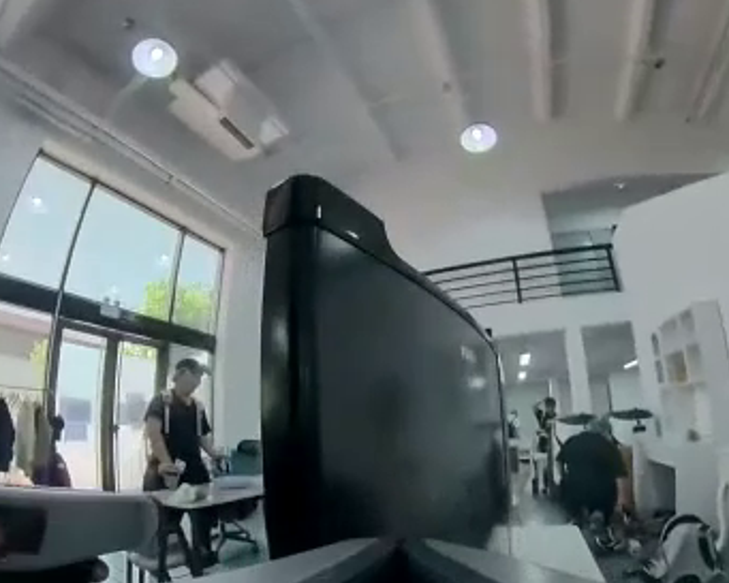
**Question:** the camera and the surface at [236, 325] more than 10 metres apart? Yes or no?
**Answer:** No.

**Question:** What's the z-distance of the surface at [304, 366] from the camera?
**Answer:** 0.13 metres.

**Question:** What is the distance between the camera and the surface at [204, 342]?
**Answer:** 5.13 metres.

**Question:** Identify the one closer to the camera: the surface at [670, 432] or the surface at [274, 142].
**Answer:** The surface at [670, 432].

